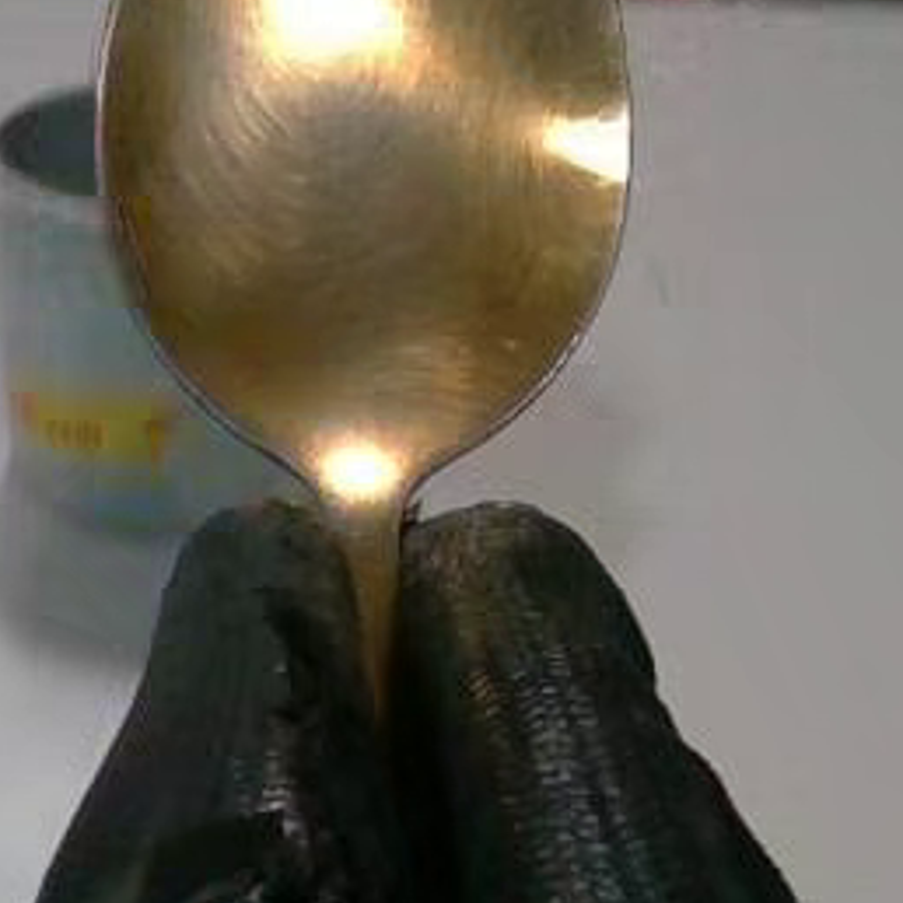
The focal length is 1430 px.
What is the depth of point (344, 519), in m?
0.11
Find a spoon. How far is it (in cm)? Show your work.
Location: (369, 64)
Endpoints: (108, 25), (596, 301)
Span in pixels = sqrt((596 - 108)**2 + (301 - 25)**2) = 561 px
Real span ~ 4.6 cm
Distance from the camera = focal length * real span / span in pixels = 1430 * 4.6 / 561 = 11.7 cm
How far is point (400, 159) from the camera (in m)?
0.12
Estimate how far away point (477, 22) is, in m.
0.12
